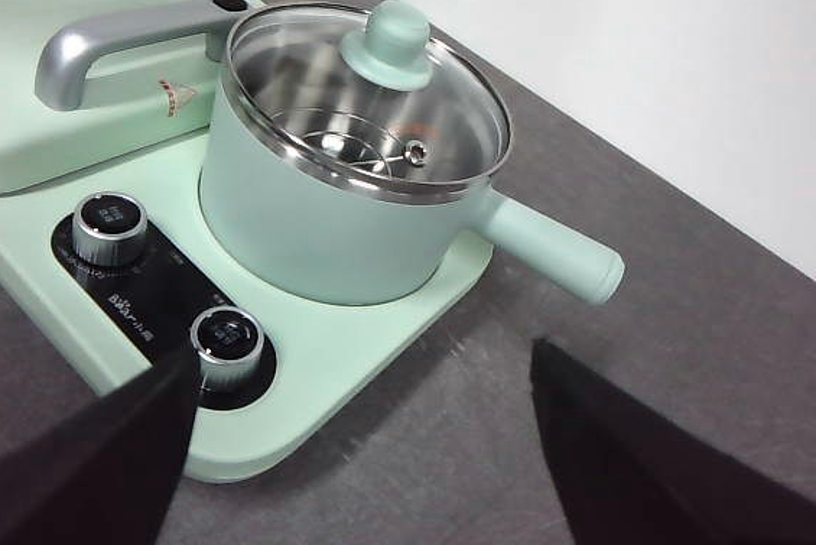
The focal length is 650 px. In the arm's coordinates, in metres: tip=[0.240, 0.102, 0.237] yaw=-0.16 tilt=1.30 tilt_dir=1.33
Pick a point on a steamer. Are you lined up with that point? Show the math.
Steamer: pixel (327, 226)
Spot straight below the gripper: below the picture
Offset right in the picture: about 0.011 m
Offset up in the picture: about 0.160 m
Picture right, in the arm's axes = (cos(yaw), sin(yaw)) = (cos(-0.16), sin(-0.16)) = (0.987, -0.159)
Picture up, in the arm's axes = (-sin(yaw), cos(yaw)) = (0.159, 0.987)
Move = offset right * picture right + offset up * picture up = 0.011 * (0.987, -0.159) + 0.160 * (0.159, 0.987) = (0.036, 0.156) m
New position = tip + move = (0.240, 0.102) + (0.036, 0.156) = (0.276, 0.258) m
Distance to move = sqrt(0.036^2 + 0.156^2) = 0.160 m
Lined up (within 0.02 m)? 0.160 >= 0.02, so no
